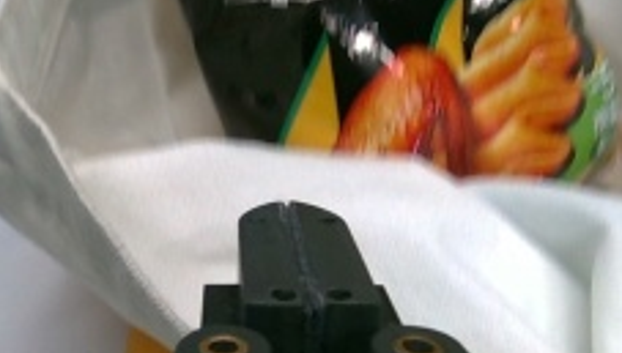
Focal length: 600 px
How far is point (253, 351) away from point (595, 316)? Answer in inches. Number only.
4.4

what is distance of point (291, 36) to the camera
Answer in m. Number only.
0.172

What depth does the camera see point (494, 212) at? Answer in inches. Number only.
5.9

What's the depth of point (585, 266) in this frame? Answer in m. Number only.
0.157

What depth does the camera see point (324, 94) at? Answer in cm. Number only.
17.3

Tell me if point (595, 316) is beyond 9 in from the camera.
No.

